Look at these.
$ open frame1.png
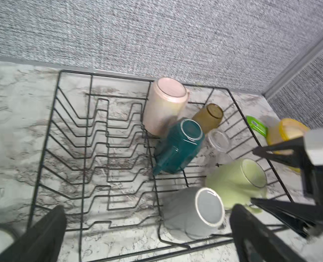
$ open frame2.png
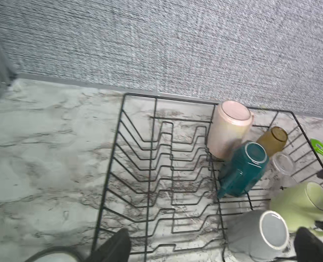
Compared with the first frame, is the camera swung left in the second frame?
yes

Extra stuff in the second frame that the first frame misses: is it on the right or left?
left

